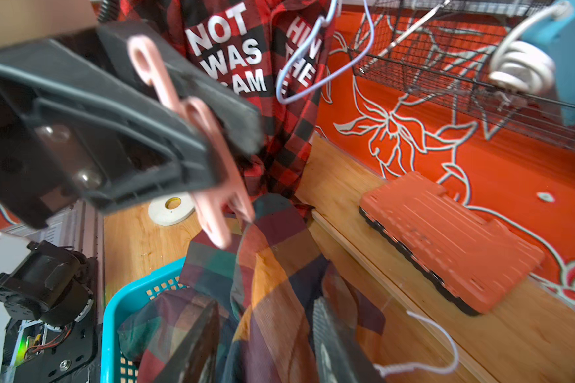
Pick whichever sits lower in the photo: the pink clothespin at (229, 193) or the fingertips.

the fingertips

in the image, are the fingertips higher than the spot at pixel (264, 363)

yes

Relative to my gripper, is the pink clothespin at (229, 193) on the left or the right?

left

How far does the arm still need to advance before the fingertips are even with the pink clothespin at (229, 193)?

1.9 cm

